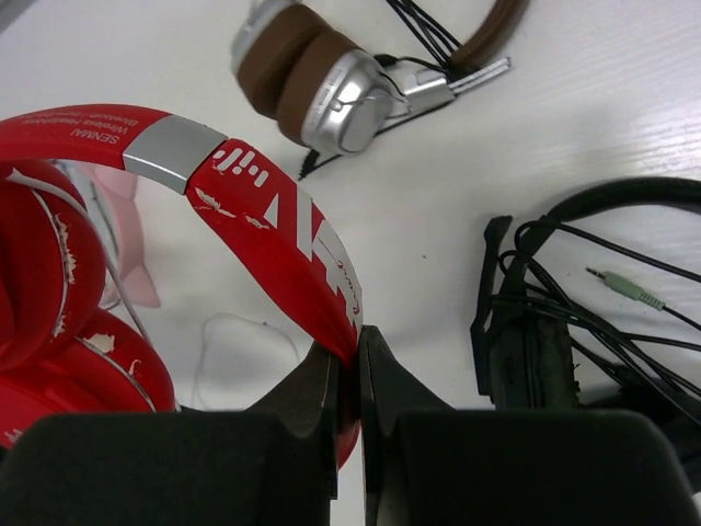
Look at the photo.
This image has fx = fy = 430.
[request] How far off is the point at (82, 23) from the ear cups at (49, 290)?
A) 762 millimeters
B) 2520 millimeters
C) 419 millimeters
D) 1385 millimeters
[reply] C
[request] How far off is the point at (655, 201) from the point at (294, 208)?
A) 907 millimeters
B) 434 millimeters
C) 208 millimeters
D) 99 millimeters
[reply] C
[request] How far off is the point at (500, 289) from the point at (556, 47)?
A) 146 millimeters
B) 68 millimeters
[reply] A
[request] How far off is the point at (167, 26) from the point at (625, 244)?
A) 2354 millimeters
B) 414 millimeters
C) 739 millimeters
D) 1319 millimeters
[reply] B
